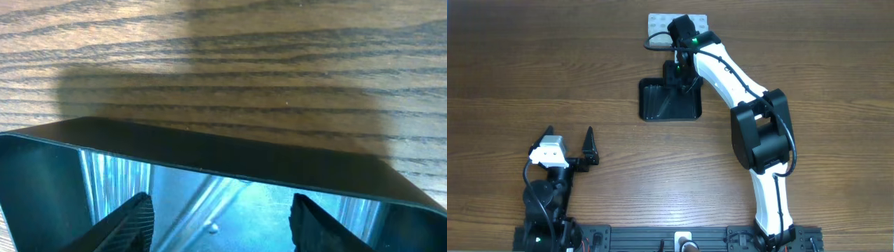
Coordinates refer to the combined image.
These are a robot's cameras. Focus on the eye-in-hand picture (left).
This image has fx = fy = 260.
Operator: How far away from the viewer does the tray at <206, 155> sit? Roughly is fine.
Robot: 95 mm
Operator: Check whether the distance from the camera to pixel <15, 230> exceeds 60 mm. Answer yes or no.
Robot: yes
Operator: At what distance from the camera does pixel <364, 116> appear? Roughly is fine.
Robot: 107 mm
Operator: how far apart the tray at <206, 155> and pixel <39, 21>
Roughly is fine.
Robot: 119 mm
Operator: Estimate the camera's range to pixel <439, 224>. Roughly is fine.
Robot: 84 mm
